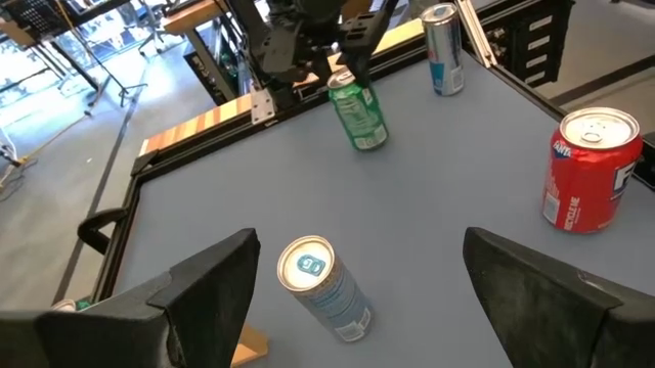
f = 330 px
In this image, the depth of the surface at x=163, y=87 is roughly 3.7 meters.
In this image, the depth of the surface at x=144, y=215 is roughly 0.7 meters.
In this image, the depth of the surface at x=129, y=154 is roughly 2.8 meters.
In this image, the depth of the surface at x=156, y=167 is roughly 0.7 meters.
In this image, the depth of the surface at x=140, y=69 is roughly 4.4 meters.
In this image, the depth of the surface at x=178, y=87 is roughly 3.5 meters.
Seen from the camera, the surface at x=596, y=100 lies at a depth of 1.6 meters.
Between the surface at x=596, y=100 and the surface at x=178, y=87, the distance is 3.6 meters.
